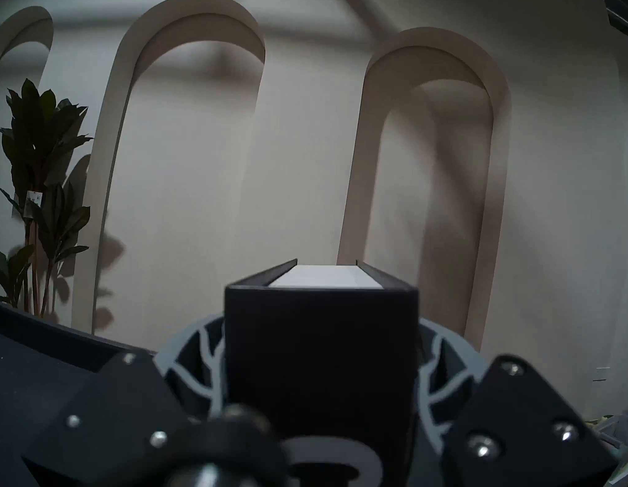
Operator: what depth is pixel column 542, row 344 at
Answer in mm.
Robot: 1440 millimeters
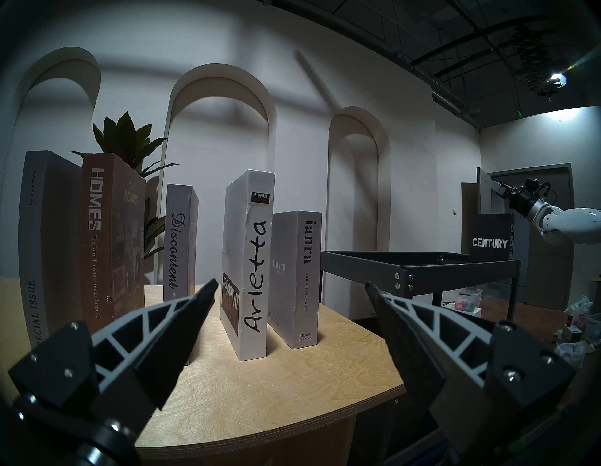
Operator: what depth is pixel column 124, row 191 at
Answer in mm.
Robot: 292 millimeters
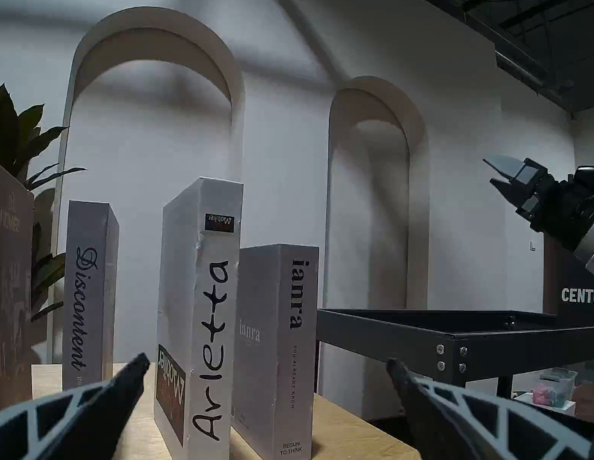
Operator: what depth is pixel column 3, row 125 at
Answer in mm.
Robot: 1068 millimeters
